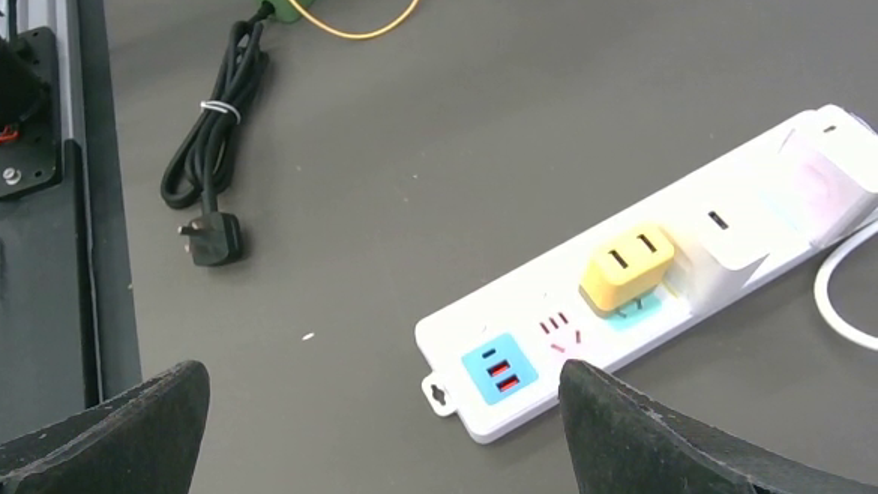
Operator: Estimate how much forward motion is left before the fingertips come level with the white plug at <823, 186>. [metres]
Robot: approx. 0.168 m
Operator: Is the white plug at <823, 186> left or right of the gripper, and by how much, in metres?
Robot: right 0.235 m
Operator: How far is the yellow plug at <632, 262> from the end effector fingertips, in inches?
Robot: approx. 8.0 in
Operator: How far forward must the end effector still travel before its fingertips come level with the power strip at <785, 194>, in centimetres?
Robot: approx. 18.3 cm
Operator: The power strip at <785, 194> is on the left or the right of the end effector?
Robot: right
